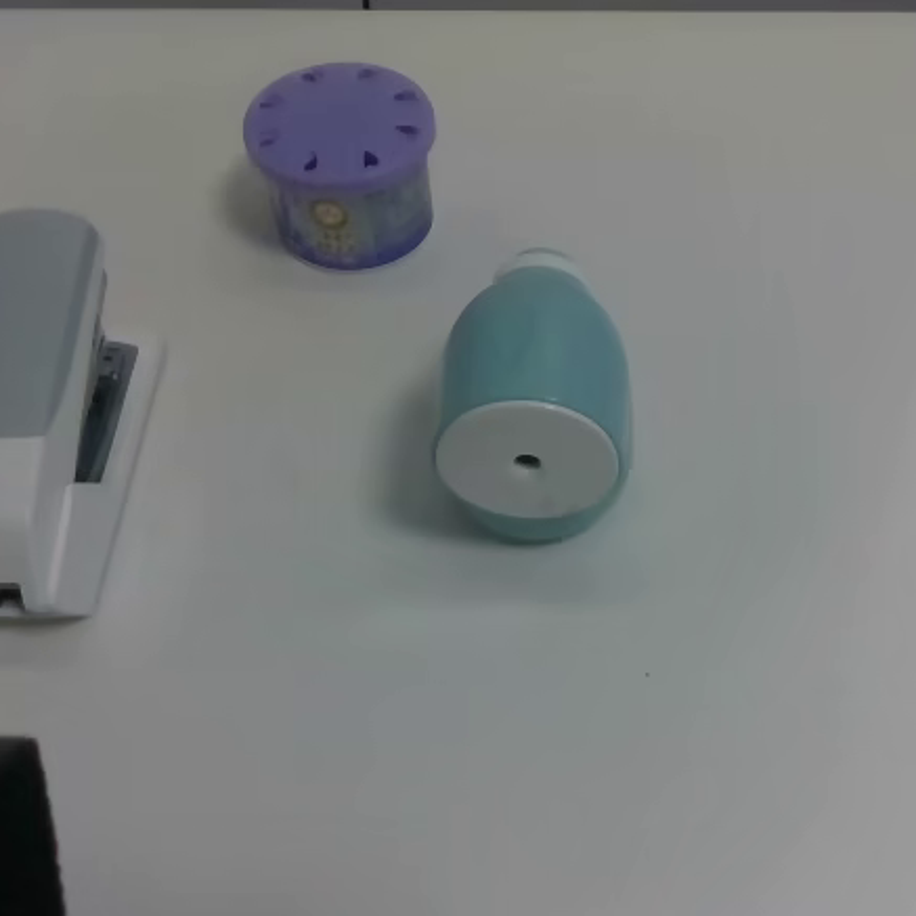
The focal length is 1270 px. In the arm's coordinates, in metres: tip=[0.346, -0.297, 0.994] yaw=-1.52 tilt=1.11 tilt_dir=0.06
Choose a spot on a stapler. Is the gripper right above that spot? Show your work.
Stapler: at (36, 409)
Going straight down, the gripper lands: below the picture
Error right in the picture ~ -0.159 m
Error up in the picture ~ 0.225 m
Picture right, in the arm's axes = (cos(yaw), sin(yaw)) = (cos(-1.52), sin(-1.52)) = (0.051, -0.999)
Picture up, in the arm's axes = (-sin(yaw), cos(yaw)) = (0.999, 0.051)
Move = error right * picture right + error up * picture up = -0.159 * (0.051, -0.999) + 0.225 * (0.999, 0.051) = (0.217, 0.170) m
Target = tip + move = (0.346, -0.297) + (0.217, 0.170) = (0.563, -0.127) m
Distance to move = sqrt(0.217**2 + 0.170**2) = 0.276 m
Lined up (within 0.02 m)? 0.276 >= 0.02, so no
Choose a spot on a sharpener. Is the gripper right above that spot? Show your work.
Sharpener: at (531, 409)
Going straight down, the gripper lands: below the picture
Error right in the picture ~ -0.009 m
Error up in the picture ~ 0.221 m
Picture right, in the arm's axes = (cos(yaw), sin(yaw)) = (cos(-1.52), sin(-1.52)) = (0.051, -0.999)
Picture up, in the arm's axes = (-sin(yaw), cos(yaw)) = (0.999, 0.051)
Move = error right * picture right + error up * picture up = -0.009 * (0.051, -0.999) + 0.221 * (0.999, 0.051) = (0.220, 0.020) m
Target = tip + move = (0.346, -0.297) + (0.220, 0.020) = (0.566, -0.277) m
Distance to move = sqrt(0.220**2 + 0.020**2) = 0.221 m
Lined up (within 0.02 m)? 0.221 >= 0.02, so no
